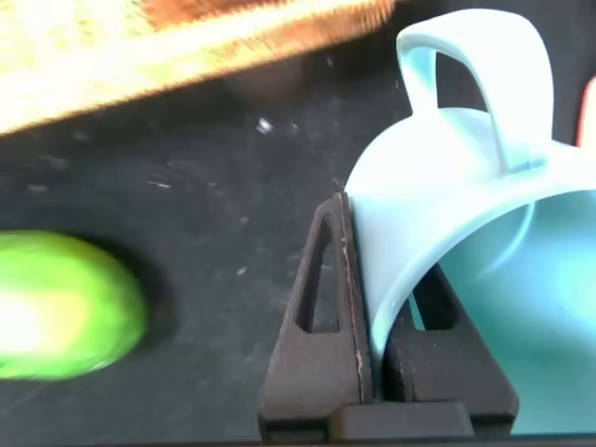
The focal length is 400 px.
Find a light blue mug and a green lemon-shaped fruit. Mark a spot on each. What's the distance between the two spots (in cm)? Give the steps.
Light blue mug: at (576, 243), depth ≈ 11.7 cm
Green lemon-shaped fruit: at (41, 306), depth ≈ 15.5 cm
Difference in the image plane ≈ 18.6 cm
Depth difference = 15.5 − 11.7 = 3.8 cm
Straight-line distance = √(difference in the image plane² + depth difference²) = √(18.6² + 3.8²) = 19.0 cm
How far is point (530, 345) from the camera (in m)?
0.12
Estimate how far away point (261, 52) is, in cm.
19.1
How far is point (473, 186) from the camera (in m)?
0.07
